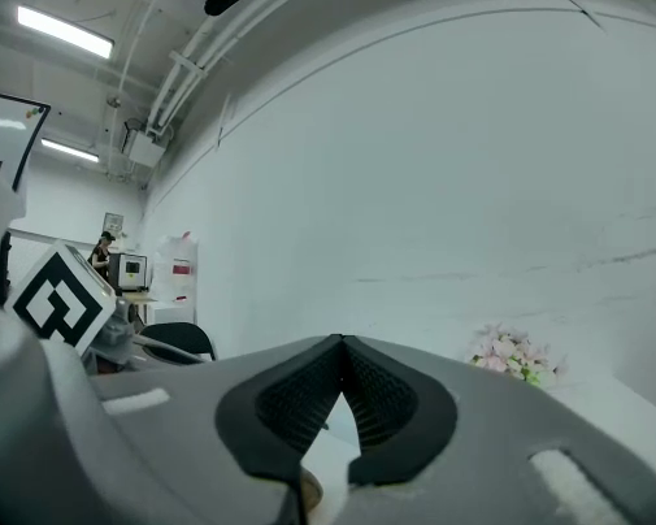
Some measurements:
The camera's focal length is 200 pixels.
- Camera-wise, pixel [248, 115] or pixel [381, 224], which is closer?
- Pixel [381, 224].
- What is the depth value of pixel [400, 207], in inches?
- Roughly 19.9in.
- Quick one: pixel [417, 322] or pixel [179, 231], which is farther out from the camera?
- Pixel [179, 231].
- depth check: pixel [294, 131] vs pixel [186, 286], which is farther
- Pixel [186, 286].
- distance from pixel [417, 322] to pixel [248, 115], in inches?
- Roughly 57.0in.
